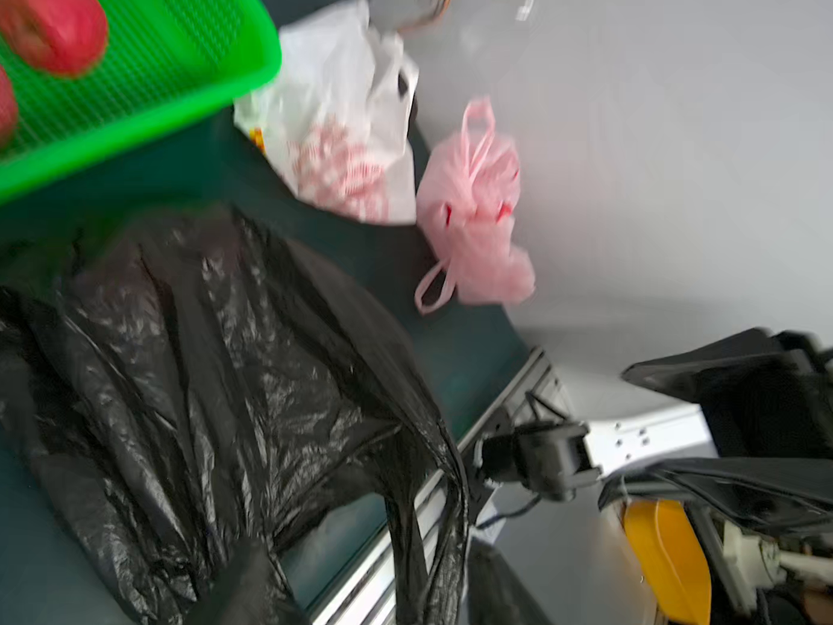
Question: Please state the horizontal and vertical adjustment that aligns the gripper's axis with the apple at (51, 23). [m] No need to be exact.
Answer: left: 0.24 metres / up: 0.15 metres

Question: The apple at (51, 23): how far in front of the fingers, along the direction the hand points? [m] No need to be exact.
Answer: around 0.32 metres

